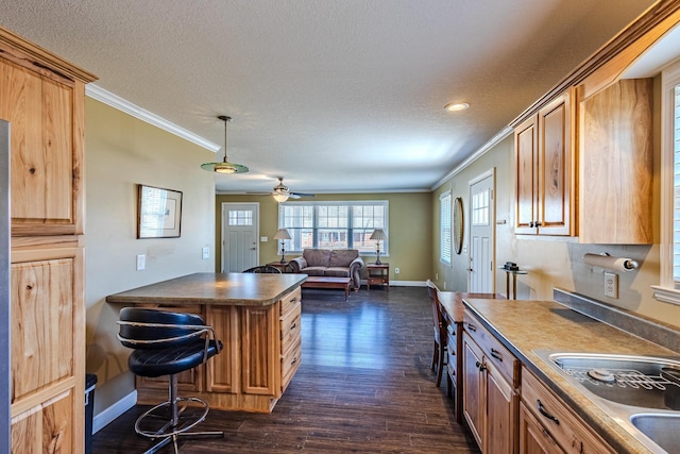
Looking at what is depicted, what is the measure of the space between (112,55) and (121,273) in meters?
1.51

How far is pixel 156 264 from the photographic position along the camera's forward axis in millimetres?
2785

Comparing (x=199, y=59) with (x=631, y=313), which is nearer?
(x=631, y=313)

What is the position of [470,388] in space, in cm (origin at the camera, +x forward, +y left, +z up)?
(200, -82, -102)

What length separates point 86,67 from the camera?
74.4 inches

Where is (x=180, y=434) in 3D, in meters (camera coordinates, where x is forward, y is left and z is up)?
(2.15, 1.09, -1.41)

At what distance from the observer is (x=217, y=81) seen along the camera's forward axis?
6.77 feet

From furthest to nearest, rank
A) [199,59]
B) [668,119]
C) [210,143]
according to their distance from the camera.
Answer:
[210,143], [199,59], [668,119]

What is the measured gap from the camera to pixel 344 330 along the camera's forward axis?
4.34m

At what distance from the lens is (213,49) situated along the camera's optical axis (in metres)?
1.69

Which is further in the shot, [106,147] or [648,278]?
[106,147]

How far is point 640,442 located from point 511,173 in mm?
2550

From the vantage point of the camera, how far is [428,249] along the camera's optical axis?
762cm

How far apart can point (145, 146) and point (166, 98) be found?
1.76 feet

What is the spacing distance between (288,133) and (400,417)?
2695mm

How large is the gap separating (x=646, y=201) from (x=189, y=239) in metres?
3.44

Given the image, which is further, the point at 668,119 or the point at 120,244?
the point at 120,244

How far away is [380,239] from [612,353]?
6127 millimetres

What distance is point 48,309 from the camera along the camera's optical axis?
1.20 meters

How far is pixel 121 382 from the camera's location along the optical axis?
241 cm

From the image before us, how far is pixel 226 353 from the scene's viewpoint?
2402 millimetres

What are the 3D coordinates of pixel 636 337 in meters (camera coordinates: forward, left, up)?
(1.43, -1.34, -0.50)

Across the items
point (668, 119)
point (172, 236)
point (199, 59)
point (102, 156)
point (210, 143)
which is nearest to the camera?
point (668, 119)
